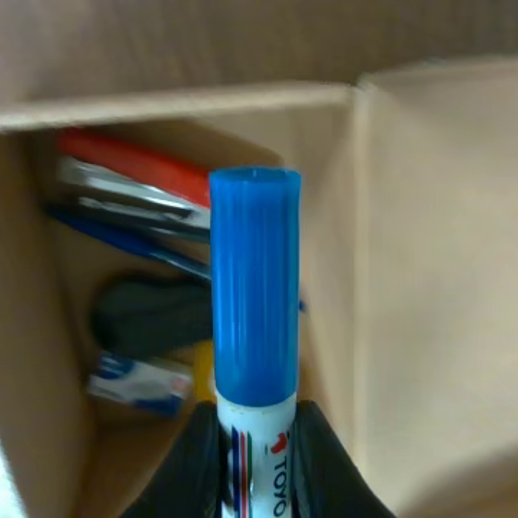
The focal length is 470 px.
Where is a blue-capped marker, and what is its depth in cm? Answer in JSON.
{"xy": [253, 192], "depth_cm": 7.0}
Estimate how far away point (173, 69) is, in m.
0.220
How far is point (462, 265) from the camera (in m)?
0.167
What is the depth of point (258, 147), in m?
0.237
